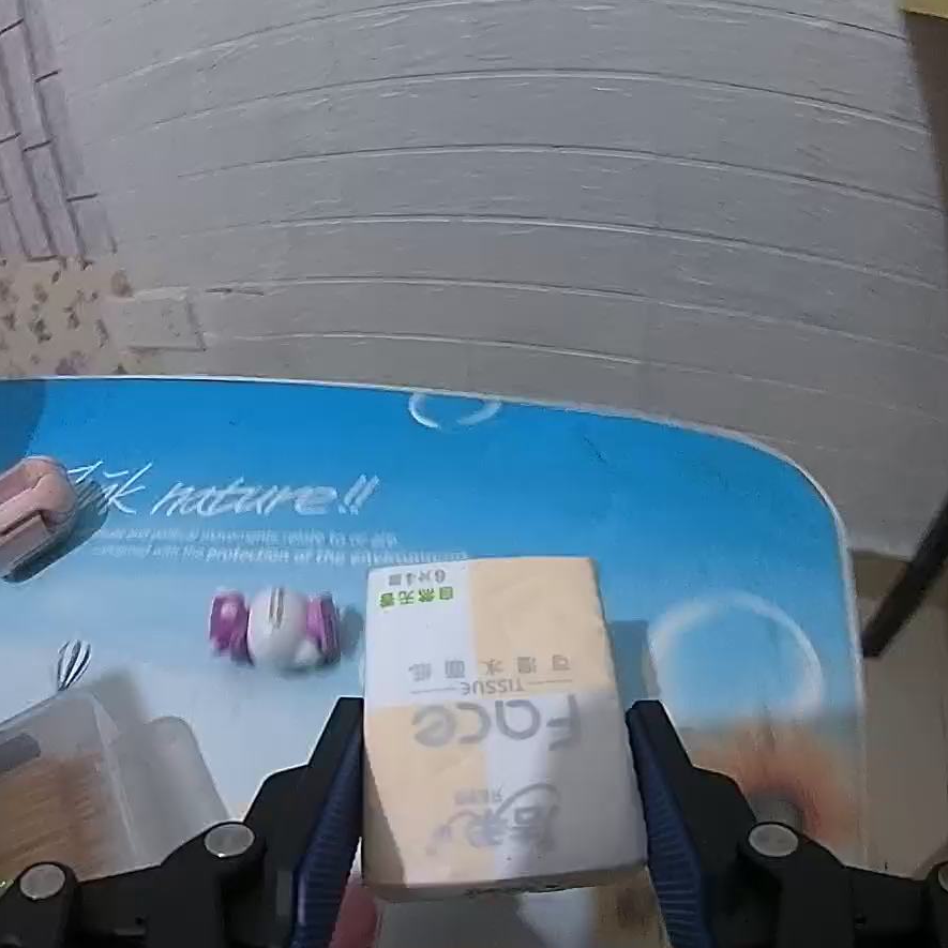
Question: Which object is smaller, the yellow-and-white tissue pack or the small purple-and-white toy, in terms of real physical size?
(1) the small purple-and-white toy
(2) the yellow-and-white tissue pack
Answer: 1

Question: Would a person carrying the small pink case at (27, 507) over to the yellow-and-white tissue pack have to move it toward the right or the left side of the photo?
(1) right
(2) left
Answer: 1

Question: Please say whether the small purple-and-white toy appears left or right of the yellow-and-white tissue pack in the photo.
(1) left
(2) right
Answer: 1

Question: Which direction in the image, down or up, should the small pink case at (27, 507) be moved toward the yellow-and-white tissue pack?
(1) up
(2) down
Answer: 2

